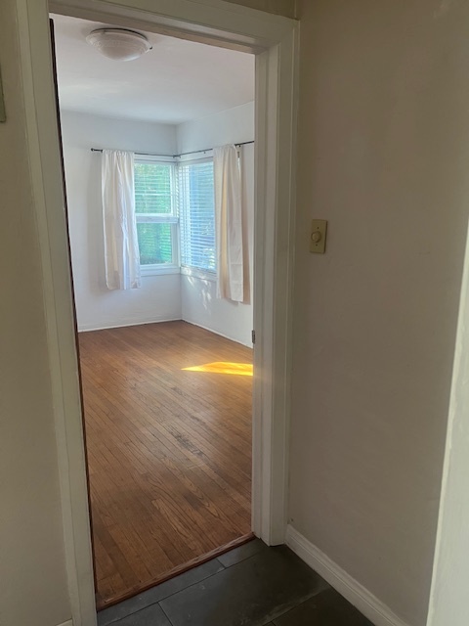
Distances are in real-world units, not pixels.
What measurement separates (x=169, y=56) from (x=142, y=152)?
2705 mm

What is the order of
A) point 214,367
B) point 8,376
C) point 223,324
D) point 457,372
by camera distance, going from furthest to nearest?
point 223,324 > point 214,367 > point 8,376 > point 457,372

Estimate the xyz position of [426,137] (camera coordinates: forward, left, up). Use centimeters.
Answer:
(125, -52, 48)

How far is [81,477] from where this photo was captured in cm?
147

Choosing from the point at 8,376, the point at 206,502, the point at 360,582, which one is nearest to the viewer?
the point at 8,376

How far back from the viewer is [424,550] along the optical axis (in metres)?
1.41

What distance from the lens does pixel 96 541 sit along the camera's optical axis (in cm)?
205

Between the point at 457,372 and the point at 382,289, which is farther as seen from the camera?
the point at 382,289

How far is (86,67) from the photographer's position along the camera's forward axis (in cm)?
328

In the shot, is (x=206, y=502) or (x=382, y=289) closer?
(x=382, y=289)

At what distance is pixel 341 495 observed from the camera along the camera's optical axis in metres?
1.70

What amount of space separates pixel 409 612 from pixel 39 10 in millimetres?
2076

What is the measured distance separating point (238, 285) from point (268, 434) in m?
3.11

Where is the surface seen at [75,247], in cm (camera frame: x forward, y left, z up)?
(534, 184, 75)

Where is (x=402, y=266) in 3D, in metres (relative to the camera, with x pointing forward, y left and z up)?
(1.37, -0.50, 0.14)

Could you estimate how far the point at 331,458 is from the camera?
172cm

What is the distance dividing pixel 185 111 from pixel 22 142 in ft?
13.0

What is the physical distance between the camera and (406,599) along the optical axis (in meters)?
1.49

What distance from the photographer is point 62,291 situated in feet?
4.42

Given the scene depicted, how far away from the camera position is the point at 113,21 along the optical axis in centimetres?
139

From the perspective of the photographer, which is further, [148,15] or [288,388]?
[288,388]

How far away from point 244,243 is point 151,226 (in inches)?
65.8

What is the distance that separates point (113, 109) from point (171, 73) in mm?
1659
